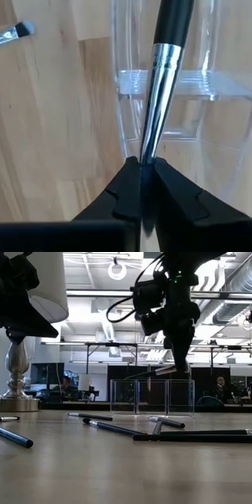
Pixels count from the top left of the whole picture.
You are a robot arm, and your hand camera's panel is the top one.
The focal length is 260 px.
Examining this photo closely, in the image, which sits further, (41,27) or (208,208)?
(41,27)

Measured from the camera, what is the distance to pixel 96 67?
19.8 cm

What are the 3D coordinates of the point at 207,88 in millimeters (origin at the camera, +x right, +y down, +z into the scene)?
(62, -29, 197)

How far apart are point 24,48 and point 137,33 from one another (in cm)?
8.8

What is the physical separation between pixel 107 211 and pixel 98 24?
0.16 m

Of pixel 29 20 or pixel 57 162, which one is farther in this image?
pixel 57 162

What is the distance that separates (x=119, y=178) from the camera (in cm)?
8.3

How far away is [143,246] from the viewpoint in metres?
0.25

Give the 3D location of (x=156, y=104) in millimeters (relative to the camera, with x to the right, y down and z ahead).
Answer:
(11, -8, 96)

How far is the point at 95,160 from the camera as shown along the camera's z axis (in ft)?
0.74

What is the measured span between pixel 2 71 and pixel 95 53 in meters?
0.08

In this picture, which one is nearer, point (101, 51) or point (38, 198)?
point (101, 51)

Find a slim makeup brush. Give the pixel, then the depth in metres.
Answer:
(164,76), 0.095 metres

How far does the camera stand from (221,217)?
0.06m

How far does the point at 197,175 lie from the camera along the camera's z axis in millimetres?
223

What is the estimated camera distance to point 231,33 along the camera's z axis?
0.18 metres

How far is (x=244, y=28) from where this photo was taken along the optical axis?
181 mm

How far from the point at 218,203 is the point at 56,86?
16.7 cm
